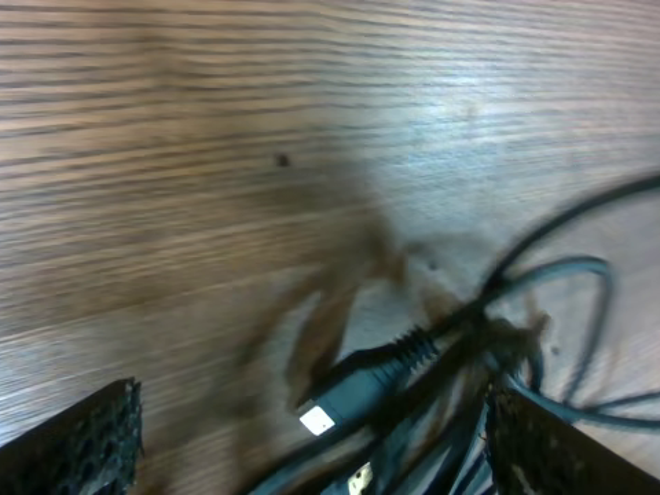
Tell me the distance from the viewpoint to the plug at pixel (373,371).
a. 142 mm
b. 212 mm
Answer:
a
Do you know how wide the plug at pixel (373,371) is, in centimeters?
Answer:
1.8 cm.
